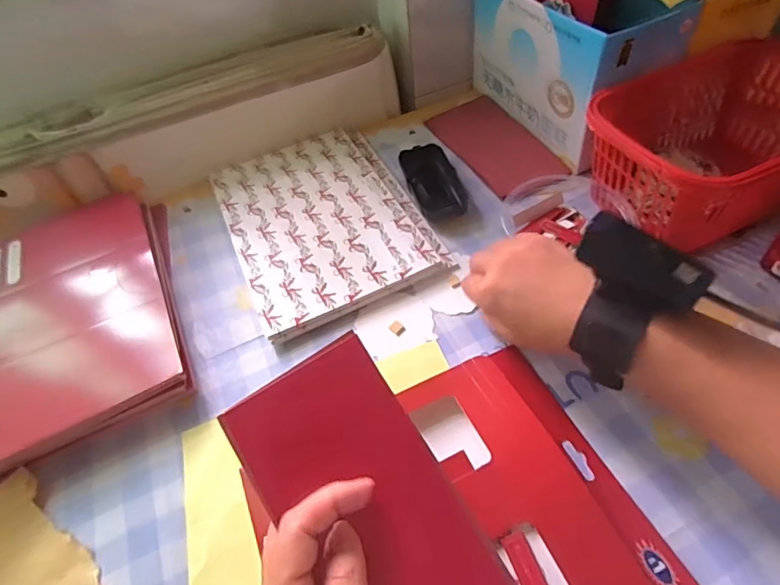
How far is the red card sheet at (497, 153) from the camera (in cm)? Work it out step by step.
Edge pixels: (425, 122), (569, 172)
Actual size ≈ 18.6 cm
Size in the image = √((569 - 425)² + (172 - 122)²) = 152 px
Focal length ≈ 500 px
Distance from the camera = focal length · actual size / size in the image = 500 · 18.6 / 152 = 61.2 cm
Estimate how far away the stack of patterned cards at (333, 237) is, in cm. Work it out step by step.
Edge pixels: (251, 302), (430, 224)
Actual size ≈ 21.2 cm
Size in the image = √((430 - 251)² + (302 - 224)²) = 195 px
Distance from the camera = focal length · actual size / size in the image = 500 · 21.2 / 195 = 54.4 cm
